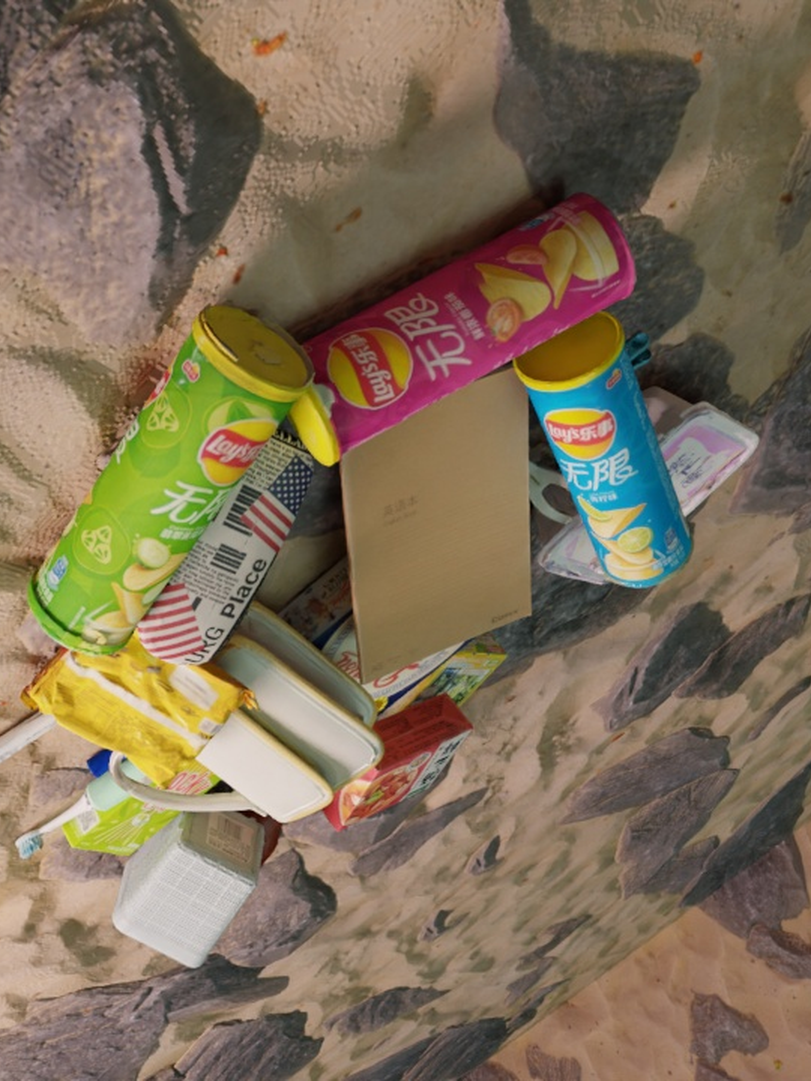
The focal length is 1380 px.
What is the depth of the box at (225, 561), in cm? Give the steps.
Edges: (307, 453), (162, 660)
Real size across the line of sight ≈ 15.7 cm
Size in the image = √((307 − 162)² + (660 − 453)²) = 253 px
Depth = focal length × real size / size in the image = 1380 × 15.7 / 253 = 85.6 cm
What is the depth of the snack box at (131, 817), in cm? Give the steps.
Edges: (63, 833), (217, 783)
Real size across the line of sight ≈ 13.1 cm
Size in the image = √((217 − 63)² + (833 − 783)²) = 162 px
Depth = focal length × real size / size in the image = 1380 × 13.1 / 162 = 111.6 cm
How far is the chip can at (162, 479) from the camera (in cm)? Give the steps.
Edges: (287, 334), (84, 653)
Real size across the line of sight ≈ 21.4 cm
Size in the image = √((287 − 84)² + (653 − 334)²) = 378 px
Depth = focal length × real size / size in the image = 1380 × 21.4 / 378 = 78.1 cm
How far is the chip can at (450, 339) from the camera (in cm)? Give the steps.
Edges: (326, 396), (623, 233)
Real size across the line of sight ≈ 19.8 cm
Size in the image = √((623 − 326)² + (396 − 233)²) = 339 px
Depth = focal length × real size / size in the image = 1380 × 19.8 / 339 = 80.6 cm
